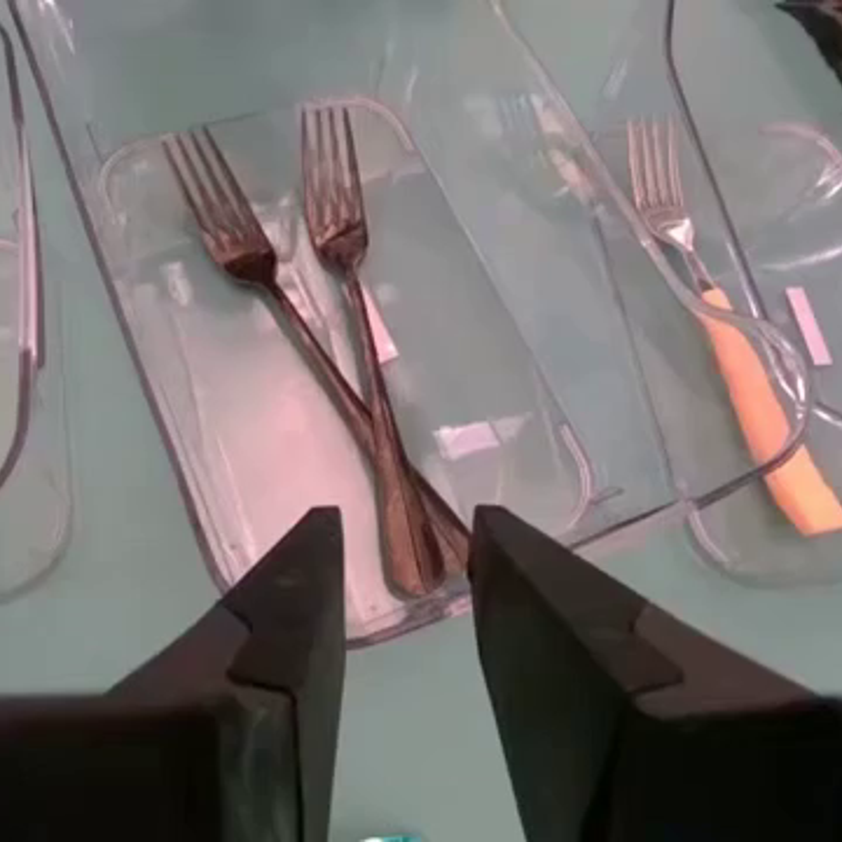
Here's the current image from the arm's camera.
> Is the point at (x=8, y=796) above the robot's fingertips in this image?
no
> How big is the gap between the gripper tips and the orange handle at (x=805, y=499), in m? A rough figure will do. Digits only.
0.25
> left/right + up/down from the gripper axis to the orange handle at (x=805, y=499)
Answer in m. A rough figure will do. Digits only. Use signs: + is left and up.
[-0.17, -0.08]
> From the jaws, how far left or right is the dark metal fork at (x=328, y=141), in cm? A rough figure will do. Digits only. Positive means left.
+2
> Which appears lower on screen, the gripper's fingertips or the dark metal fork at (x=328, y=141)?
the gripper's fingertips
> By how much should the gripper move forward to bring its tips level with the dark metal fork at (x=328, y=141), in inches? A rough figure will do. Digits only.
11
